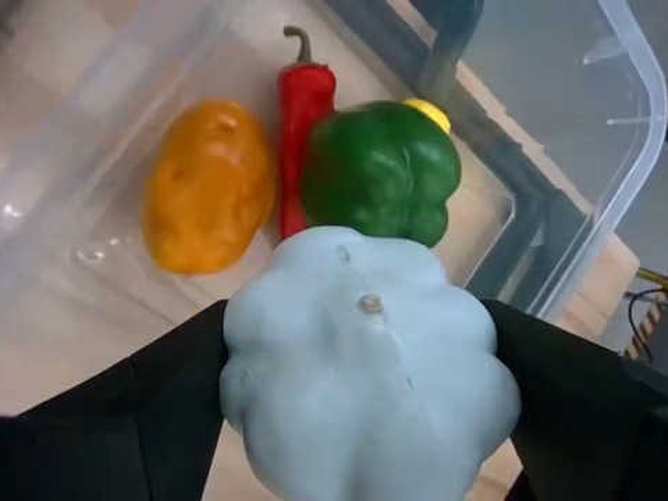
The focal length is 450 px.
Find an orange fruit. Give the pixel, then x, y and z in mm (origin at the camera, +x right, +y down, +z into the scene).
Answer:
[210,188], at (-59, -30, 216)

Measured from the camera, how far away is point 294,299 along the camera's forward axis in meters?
0.085

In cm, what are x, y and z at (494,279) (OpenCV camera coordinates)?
(13.0, 2.3, 37.2)

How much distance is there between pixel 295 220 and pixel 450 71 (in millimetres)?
145

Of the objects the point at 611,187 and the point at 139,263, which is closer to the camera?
the point at 611,187

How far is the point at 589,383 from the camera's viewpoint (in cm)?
6.9

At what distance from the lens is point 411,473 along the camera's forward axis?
69 mm

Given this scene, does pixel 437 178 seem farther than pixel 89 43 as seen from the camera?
No

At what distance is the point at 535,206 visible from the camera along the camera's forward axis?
14.53 inches

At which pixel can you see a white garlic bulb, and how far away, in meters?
[362, 369], 0.076 meters

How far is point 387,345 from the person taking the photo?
7.7 cm

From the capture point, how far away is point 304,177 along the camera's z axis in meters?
0.244

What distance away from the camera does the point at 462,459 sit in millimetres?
72

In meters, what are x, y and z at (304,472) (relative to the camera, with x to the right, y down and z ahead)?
(-0.005, 0.035, 0.071)

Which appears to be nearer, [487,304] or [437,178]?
[487,304]

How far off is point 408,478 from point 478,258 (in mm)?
316

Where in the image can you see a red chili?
[299,118]

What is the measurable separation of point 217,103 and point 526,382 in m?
0.196

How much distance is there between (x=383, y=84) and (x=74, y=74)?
185 mm

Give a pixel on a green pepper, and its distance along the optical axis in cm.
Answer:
(380, 166), 19.8 cm

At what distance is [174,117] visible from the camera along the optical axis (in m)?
0.257
